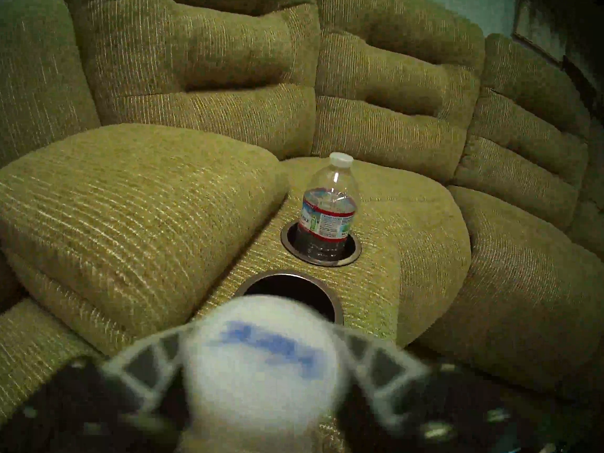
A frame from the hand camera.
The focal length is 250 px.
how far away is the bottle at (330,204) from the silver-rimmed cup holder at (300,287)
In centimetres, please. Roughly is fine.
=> 10 centimetres
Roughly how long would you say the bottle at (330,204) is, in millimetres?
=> 128 millimetres
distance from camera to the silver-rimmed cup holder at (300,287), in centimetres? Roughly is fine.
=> 28 centimetres
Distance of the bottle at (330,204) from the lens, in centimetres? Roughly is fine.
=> 28 centimetres
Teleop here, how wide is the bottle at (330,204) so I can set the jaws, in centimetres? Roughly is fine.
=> 6 centimetres
